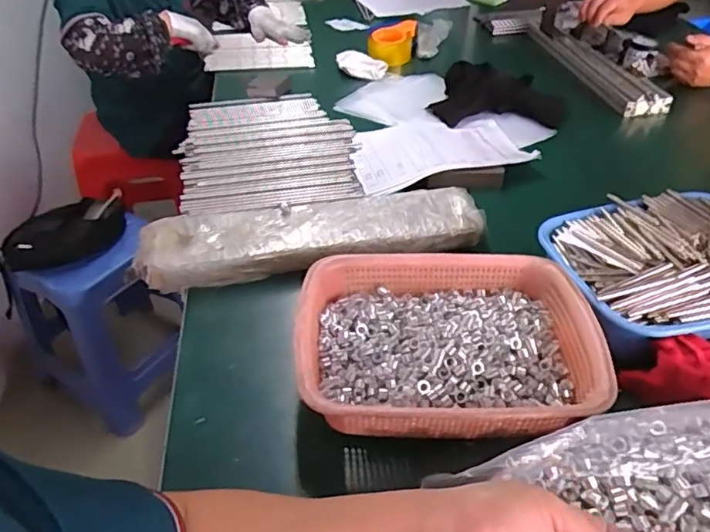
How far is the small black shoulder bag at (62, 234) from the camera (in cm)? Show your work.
Edge pixels: (3, 256), (125, 213)
Actual span ≈ 28.6 cm
Span in pixels = √((125 - 3)² + (256 - 213)²) = 129 px
Focal length ≈ 560 px
Distance = focal length · actual span / span in pixels = 560 · 28.6 / 129 = 124.2 cm
